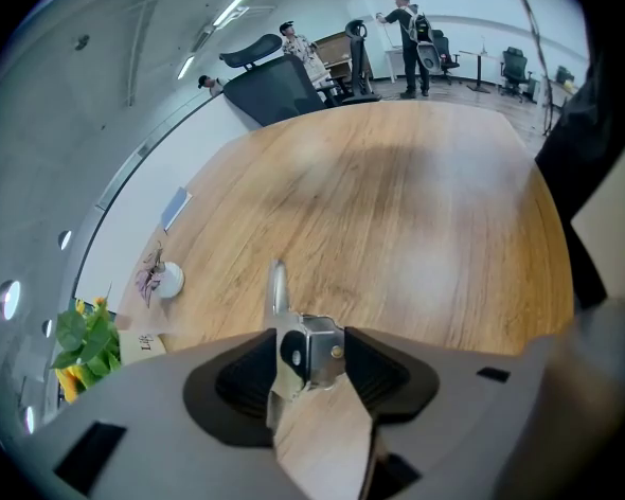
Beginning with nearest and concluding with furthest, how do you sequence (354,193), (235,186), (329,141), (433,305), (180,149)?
(433,305), (354,193), (329,141), (235,186), (180,149)

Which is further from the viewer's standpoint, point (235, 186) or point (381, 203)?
point (235, 186)

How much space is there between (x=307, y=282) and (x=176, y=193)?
72.1 cm

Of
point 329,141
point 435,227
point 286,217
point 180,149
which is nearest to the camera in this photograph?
point 435,227

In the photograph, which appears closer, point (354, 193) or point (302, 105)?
point (354, 193)

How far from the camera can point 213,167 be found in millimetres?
489

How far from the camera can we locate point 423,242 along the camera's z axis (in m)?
0.13

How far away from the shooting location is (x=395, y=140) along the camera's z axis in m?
0.20

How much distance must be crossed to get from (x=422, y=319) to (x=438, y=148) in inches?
8.67

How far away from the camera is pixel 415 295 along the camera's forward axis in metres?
0.11

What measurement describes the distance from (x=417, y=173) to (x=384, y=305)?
15.8 cm

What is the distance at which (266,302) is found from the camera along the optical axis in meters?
0.15

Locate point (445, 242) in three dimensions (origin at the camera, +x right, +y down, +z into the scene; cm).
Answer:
(11.7, -0.7, 11.8)

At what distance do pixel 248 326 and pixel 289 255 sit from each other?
0.09 meters

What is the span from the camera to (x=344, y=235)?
16.0 centimetres

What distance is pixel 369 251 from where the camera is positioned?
14.2 cm

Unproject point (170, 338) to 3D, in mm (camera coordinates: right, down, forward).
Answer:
(-231, 145, 186)

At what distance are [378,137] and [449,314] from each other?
0.26 meters

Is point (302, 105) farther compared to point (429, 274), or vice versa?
point (302, 105)

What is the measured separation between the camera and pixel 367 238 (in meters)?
0.15

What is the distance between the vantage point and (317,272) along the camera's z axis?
15.2cm

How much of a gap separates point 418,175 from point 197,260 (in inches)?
13.96

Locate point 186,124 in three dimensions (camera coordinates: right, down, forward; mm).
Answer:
(-535, -542, 465)
